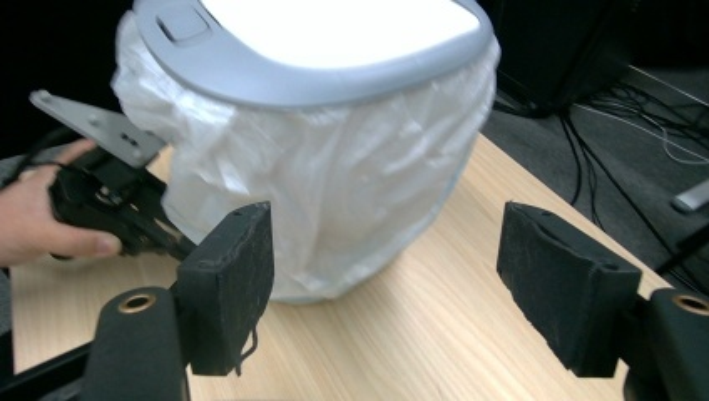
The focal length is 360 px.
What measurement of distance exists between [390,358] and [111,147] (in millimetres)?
285

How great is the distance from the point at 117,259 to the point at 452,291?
1.147ft

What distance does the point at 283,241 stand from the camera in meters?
0.236

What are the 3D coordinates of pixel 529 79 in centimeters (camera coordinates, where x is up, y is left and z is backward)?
(53.9, -78.1, -161.1)

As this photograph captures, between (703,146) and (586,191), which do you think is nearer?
(586,191)

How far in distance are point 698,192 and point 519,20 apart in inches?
37.68

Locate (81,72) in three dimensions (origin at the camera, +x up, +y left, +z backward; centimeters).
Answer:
(30.5, 65.1, -86.1)

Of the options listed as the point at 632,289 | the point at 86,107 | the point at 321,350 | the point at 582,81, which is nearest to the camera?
the point at 632,289

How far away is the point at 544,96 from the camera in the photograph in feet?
5.230

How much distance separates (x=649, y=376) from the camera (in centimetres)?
6.1

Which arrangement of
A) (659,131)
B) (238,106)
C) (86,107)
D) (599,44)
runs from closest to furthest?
(238,106) < (86,107) < (599,44) < (659,131)

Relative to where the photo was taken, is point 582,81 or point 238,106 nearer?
point 238,106

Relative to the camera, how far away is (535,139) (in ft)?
5.216

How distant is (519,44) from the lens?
1561 millimetres

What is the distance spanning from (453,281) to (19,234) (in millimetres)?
385

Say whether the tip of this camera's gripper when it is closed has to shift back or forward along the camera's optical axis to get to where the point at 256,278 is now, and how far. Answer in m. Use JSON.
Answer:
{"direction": "back", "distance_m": 0.027}

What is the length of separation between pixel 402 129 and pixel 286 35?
0.261 feet

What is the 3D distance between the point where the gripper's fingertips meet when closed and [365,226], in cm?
13.3

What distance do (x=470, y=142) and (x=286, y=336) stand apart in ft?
0.776

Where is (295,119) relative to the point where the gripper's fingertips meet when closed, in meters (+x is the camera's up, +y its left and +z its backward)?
(0.045, 0.037, -0.061)

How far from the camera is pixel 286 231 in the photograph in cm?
22.7

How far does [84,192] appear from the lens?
272 mm

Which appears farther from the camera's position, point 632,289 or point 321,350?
point 321,350

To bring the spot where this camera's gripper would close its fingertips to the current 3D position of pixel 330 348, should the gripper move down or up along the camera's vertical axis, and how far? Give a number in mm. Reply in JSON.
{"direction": "down", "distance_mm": 130}

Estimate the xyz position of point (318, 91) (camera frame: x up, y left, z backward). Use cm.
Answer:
(5.2, 1.7, -17.2)

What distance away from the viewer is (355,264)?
0.943 ft

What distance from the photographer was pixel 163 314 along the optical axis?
60mm
